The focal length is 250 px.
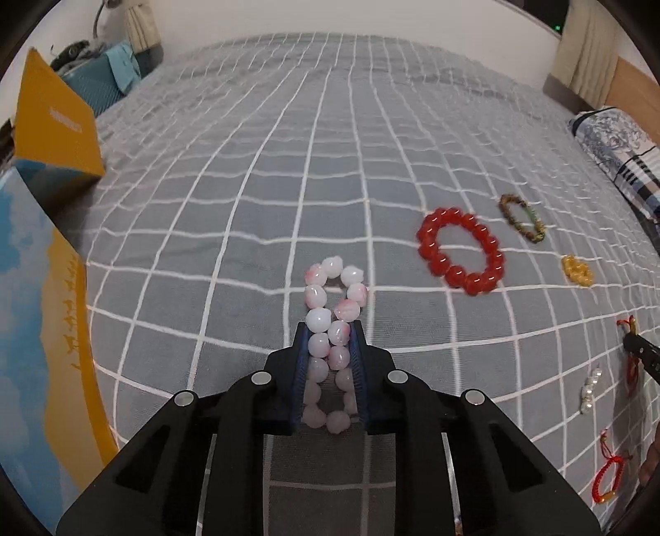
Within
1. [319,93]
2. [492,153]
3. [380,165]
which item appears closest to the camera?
[380,165]

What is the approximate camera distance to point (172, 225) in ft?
0.552

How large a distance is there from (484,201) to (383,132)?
15.1cm

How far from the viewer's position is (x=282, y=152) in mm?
231

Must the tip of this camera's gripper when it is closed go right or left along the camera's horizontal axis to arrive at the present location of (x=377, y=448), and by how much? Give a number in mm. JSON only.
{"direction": "right", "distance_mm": 24}

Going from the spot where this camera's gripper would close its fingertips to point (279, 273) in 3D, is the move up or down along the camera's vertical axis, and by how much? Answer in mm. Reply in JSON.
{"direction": "up", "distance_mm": 34}

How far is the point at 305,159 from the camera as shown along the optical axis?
0.735 ft

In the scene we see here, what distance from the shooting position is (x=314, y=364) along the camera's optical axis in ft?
0.389

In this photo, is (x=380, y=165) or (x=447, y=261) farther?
(x=380, y=165)

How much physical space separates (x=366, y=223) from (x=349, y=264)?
0.039 m

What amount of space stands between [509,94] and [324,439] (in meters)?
0.988

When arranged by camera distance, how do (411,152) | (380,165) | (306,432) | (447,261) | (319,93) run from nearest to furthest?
(306,432), (447,261), (380,165), (411,152), (319,93)

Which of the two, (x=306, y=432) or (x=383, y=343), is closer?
(x=306, y=432)

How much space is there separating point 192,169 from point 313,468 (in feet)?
0.862

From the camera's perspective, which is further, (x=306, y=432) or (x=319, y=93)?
(x=319, y=93)

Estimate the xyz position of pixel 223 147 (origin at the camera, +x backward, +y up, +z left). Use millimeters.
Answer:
(-240, 137, 116)

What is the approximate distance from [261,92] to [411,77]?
0.401 m

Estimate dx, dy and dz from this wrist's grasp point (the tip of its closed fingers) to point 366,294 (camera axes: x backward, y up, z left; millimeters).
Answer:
(-11, 22, -21)

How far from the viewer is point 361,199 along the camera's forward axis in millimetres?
191

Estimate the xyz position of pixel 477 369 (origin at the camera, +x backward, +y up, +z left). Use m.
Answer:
(-0.121, -0.057, -0.087)

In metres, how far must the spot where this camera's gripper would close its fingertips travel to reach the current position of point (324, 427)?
0.048

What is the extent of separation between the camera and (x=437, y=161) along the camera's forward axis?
0.788ft

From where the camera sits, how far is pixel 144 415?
0.096 metres

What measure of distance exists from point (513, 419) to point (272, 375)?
14.5 cm

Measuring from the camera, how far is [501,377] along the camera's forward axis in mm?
118

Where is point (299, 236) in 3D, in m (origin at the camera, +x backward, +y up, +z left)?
(-0.169, 0.023, 0.019)

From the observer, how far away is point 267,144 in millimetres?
241
